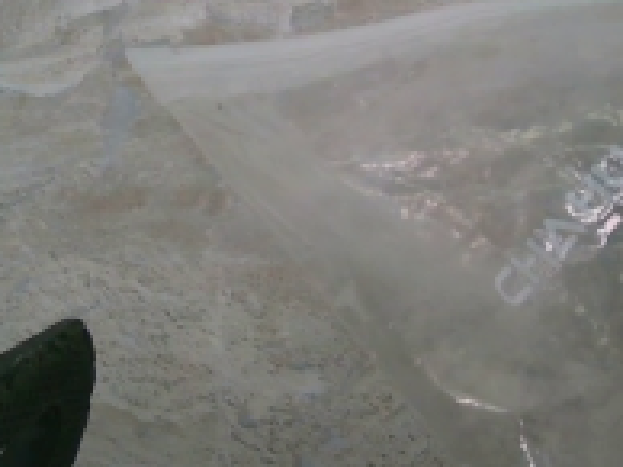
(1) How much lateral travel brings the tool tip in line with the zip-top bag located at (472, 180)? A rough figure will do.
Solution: Right: 0.03 m
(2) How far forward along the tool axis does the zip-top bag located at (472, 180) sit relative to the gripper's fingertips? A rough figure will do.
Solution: 0.08 m
